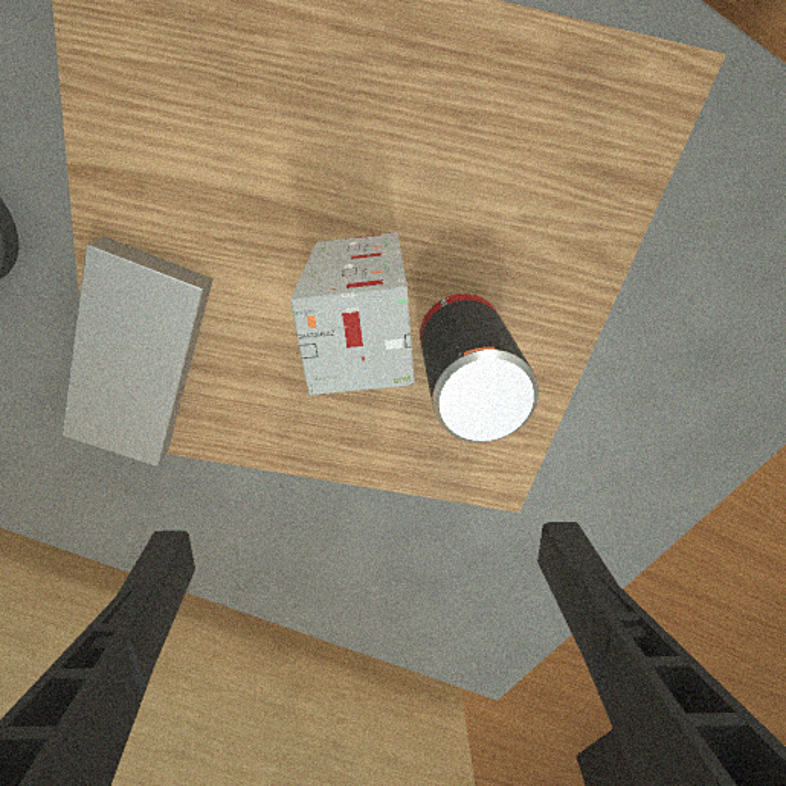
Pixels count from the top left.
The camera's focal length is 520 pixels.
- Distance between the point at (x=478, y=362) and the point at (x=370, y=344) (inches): 2.8
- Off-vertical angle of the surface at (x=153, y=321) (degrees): 90
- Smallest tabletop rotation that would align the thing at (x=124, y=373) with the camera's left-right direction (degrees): 66
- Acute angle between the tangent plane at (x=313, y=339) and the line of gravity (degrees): 90
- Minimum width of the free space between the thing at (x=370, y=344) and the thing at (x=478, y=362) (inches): 0.7
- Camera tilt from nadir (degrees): 28
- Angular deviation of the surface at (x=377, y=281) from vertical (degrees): 0
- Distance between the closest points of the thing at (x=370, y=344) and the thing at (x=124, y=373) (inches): 3.4
